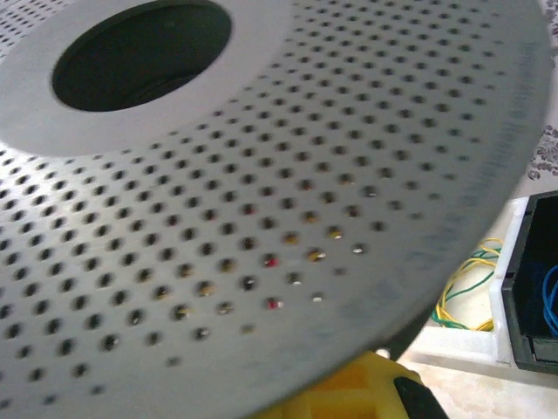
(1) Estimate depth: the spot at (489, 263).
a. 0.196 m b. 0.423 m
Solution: b
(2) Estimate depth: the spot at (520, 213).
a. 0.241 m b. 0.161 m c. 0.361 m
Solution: c
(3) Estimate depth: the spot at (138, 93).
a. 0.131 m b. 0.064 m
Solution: a
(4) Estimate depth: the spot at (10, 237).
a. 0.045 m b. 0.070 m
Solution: b
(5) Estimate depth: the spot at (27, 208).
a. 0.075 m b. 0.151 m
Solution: a
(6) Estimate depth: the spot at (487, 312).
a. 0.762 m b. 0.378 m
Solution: b
